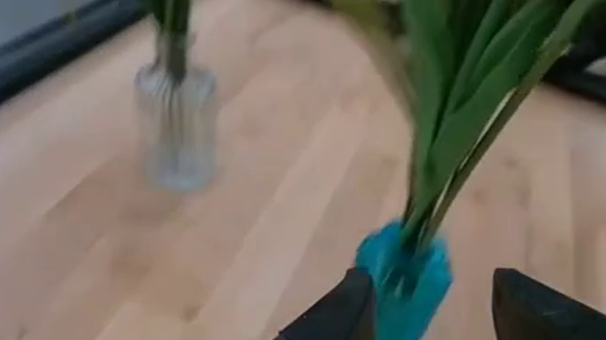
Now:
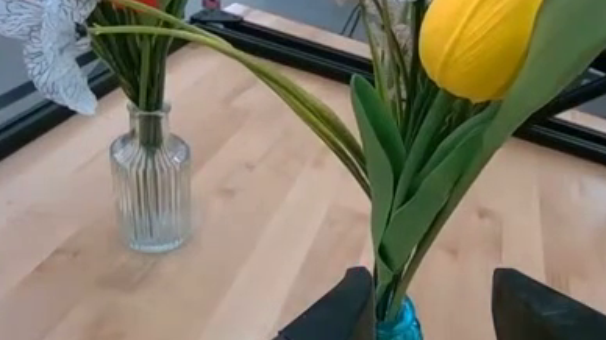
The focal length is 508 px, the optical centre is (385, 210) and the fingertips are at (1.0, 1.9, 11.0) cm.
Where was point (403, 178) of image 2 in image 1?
[461, 77]
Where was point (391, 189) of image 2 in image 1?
[439, 98]
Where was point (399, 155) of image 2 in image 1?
[449, 55]
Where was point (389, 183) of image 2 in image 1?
[437, 92]
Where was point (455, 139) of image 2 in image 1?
[516, 30]
